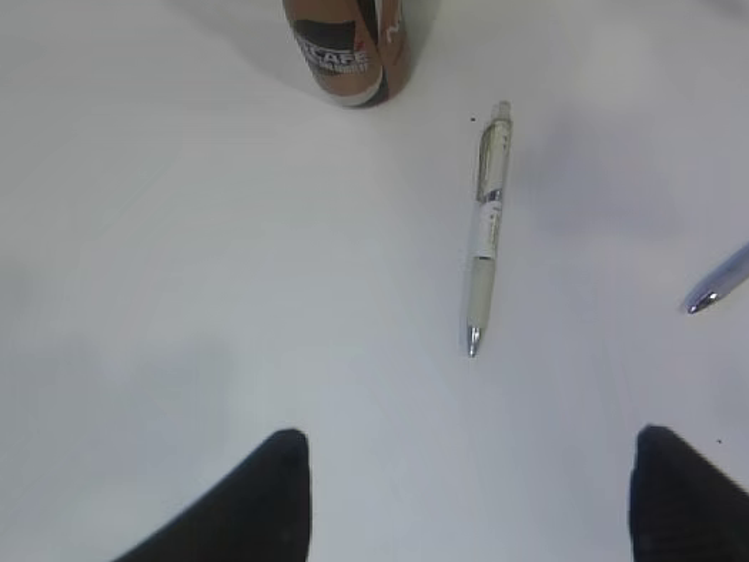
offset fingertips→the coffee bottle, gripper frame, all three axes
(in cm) Roughly 5.6 centimeters left, 7.5 centimeters up and 24.8 centimeters forward.
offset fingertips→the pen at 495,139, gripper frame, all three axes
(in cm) Roughly 1.7 centimeters right, 1.2 centimeters up and 30.1 centimeters forward.
